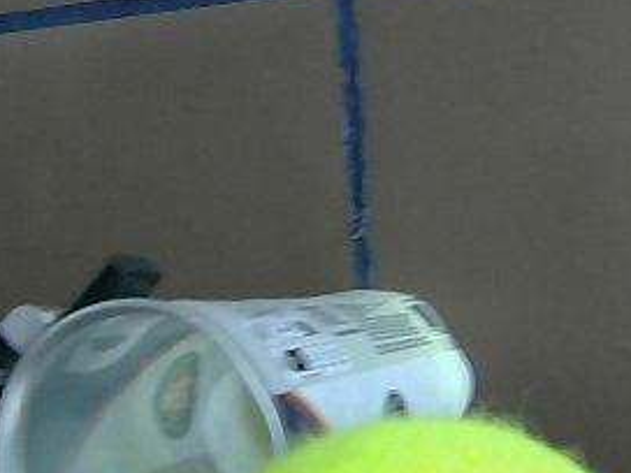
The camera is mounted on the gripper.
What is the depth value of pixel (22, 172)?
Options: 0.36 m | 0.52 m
0.52 m
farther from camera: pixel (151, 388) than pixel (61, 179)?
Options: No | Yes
No
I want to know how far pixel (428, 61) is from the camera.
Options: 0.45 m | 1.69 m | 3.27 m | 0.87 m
0.45 m
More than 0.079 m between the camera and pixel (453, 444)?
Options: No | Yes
Yes
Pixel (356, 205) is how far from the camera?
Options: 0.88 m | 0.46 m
0.46 m
